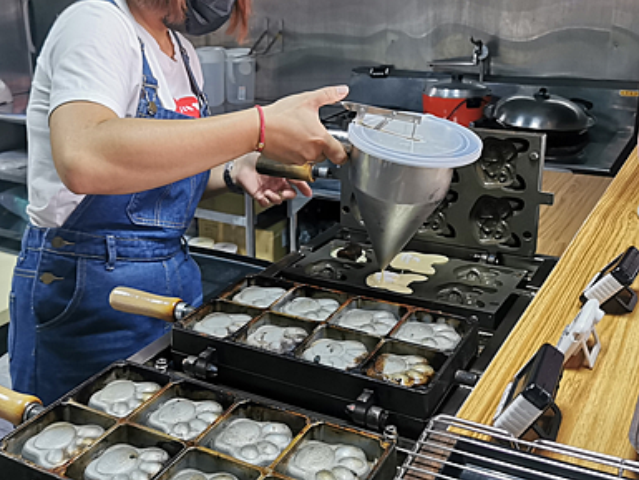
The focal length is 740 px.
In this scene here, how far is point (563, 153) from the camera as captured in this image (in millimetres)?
3209

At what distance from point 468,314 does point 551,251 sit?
0.91 m

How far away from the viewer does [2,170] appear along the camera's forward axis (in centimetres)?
478

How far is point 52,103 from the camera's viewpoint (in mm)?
1271

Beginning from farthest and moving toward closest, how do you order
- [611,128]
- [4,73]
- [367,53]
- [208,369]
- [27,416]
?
[4,73] → [367,53] → [611,128] → [208,369] → [27,416]

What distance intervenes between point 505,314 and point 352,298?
29 centimetres

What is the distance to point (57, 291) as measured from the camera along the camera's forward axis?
1.63 meters

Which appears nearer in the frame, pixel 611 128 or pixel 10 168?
pixel 611 128

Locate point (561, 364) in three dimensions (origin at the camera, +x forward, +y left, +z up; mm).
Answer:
(908, -288, -148)

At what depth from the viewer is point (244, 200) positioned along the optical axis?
4.09 metres

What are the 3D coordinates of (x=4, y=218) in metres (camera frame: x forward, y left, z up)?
(5.20, 2.29, 0.15)

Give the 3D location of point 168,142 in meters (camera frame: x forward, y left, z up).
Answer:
(1.22, 0.25, 0.16)

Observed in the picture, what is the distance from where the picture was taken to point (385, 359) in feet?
3.79

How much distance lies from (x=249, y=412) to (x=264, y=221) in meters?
3.24

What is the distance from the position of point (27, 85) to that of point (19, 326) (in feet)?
13.5

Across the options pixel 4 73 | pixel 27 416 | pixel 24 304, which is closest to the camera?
pixel 27 416

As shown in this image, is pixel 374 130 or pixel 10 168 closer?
pixel 374 130

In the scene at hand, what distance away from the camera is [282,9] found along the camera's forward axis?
458cm

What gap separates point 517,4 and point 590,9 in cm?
36

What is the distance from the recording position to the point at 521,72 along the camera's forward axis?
159 inches

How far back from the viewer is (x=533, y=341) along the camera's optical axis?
1158 millimetres

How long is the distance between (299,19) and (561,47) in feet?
5.15

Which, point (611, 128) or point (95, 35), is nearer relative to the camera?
point (95, 35)
